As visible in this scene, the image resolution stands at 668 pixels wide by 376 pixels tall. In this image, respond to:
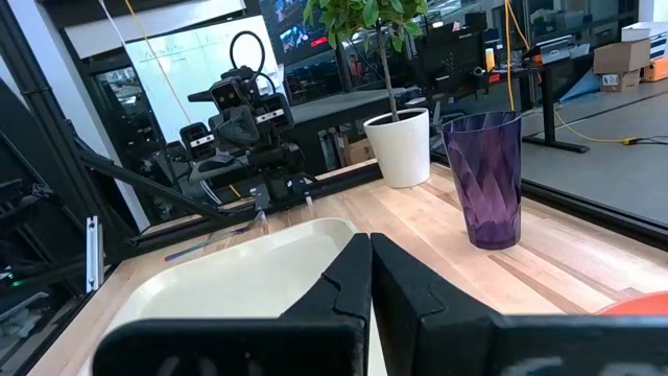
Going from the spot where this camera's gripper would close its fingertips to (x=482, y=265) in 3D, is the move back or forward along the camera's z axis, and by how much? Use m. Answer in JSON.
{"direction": "forward", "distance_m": 0.289}

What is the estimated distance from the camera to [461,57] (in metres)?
2.454

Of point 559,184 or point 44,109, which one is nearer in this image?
point 44,109

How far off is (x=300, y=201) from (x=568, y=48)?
9.562 feet

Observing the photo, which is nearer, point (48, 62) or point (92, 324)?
point (92, 324)

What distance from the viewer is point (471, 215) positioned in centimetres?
42.7

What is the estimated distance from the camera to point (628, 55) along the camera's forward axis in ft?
13.634

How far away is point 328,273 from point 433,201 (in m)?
0.560

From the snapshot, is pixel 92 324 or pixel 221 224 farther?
pixel 221 224

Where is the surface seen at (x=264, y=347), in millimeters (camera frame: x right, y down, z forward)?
(-8, 16, 34)

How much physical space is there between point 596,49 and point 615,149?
2.547m

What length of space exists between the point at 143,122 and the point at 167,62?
648 millimetres

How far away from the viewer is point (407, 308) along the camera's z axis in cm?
6.7

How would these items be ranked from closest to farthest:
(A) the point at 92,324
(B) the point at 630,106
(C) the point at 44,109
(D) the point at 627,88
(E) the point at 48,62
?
(A) the point at 92,324, (C) the point at 44,109, (E) the point at 48,62, (B) the point at 630,106, (D) the point at 627,88

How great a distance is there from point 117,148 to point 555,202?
381.4 cm

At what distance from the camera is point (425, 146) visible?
68.3 cm

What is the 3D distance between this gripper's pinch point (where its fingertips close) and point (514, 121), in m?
0.331

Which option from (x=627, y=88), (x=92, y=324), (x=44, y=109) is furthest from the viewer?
(x=627, y=88)

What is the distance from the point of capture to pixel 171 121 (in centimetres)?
327.4

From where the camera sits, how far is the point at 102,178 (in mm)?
716

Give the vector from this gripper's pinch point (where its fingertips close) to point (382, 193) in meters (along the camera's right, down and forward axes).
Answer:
(0.080, -0.007, 0.599)

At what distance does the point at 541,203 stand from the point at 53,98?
0.872 metres

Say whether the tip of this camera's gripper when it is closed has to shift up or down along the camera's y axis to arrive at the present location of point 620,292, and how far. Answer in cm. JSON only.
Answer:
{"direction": "down", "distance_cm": 7.8}

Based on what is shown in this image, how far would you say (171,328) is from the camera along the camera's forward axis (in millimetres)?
34

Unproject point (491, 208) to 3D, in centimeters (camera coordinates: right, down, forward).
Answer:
(18.2, 2.4, 40.3)

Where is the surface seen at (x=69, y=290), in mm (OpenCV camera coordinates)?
(-2118, 806, 2616)

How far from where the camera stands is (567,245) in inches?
15.42
